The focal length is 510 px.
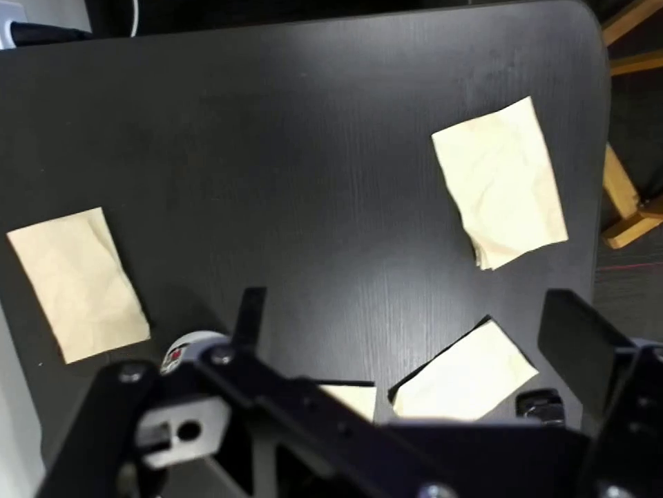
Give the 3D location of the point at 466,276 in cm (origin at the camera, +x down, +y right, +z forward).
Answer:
(3.2, 15.7, 59.8)

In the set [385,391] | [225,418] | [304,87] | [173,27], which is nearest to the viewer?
[225,418]

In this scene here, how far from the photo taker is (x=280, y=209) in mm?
549

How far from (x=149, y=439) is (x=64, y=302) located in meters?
0.522

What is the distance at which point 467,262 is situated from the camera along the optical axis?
593mm

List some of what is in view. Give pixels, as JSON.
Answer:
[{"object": "mug", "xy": [193, 344]}]

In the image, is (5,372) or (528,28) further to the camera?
(5,372)

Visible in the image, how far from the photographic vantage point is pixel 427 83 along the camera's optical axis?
20.69 inches

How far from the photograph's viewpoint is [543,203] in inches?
23.01

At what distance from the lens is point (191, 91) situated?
0.502 m

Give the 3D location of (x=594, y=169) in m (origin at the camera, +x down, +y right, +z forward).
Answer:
(-0.088, 0.291, 0.577)

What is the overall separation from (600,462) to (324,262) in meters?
0.499

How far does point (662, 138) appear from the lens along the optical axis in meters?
1.540

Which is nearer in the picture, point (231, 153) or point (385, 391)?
point (231, 153)

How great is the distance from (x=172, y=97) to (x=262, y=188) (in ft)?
0.419

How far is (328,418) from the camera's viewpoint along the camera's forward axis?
0.088 meters

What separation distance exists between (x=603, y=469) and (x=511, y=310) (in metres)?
0.572

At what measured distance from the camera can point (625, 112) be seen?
1.510m
